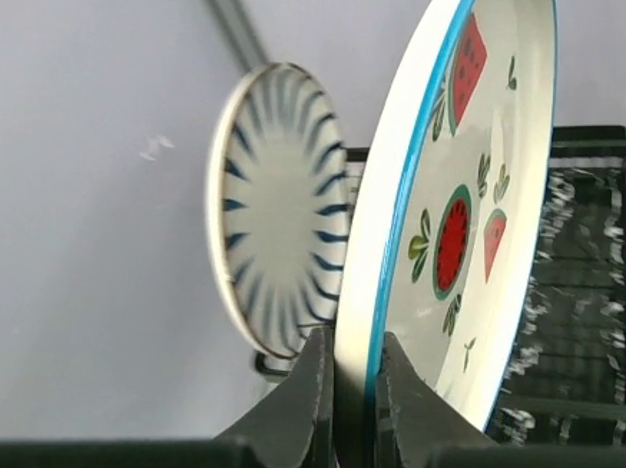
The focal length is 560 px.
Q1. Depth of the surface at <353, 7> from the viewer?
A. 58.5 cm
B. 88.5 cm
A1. A.

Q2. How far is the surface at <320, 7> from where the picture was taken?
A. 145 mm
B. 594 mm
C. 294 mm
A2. B.

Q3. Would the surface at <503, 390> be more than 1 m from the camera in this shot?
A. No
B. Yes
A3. A.

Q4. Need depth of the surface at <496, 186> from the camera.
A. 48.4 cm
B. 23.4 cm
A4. B.

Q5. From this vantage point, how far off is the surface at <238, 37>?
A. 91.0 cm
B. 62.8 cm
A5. B.

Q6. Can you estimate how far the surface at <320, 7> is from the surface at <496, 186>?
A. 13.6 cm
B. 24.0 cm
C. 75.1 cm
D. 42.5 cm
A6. D.

